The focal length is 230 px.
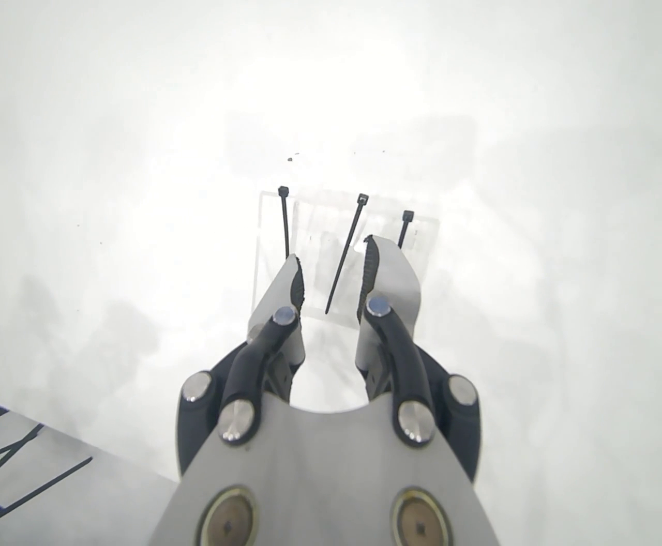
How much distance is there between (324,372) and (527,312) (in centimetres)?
15.7

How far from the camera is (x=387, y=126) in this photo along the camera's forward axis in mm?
141

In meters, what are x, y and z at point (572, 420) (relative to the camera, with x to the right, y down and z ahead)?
(0.154, 0.114, 0.159)

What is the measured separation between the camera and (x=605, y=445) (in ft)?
0.517

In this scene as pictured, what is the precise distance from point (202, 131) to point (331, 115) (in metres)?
0.096

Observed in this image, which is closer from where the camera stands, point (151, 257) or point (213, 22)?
point (213, 22)

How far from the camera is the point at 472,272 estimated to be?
0.151 meters

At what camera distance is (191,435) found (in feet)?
0.197

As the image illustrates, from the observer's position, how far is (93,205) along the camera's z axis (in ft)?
0.659

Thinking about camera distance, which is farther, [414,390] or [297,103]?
[297,103]

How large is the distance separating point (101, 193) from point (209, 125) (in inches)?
4.85

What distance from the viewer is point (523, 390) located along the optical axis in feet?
0.529

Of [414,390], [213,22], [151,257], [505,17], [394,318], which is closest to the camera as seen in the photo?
[414,390]

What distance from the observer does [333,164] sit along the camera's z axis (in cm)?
15.3

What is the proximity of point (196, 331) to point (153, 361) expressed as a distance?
7.2cm

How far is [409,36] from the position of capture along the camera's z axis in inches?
5.02

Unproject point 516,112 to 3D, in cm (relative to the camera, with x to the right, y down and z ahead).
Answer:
(9.2, -7.9, 12.7)
